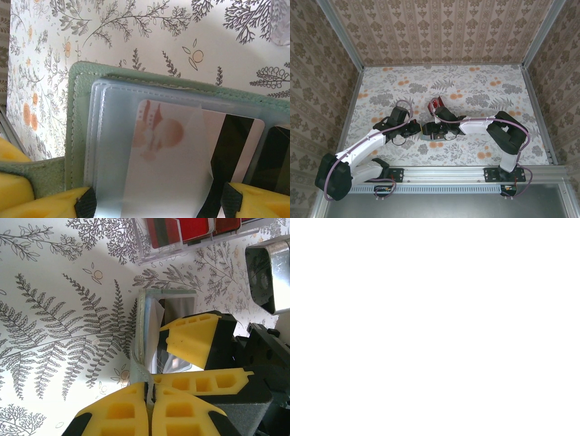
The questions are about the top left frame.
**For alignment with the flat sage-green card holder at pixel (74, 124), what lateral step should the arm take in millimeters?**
34 mm to the left

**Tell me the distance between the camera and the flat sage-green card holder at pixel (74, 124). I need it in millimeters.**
78 mm

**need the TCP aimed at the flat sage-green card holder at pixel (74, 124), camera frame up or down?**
up

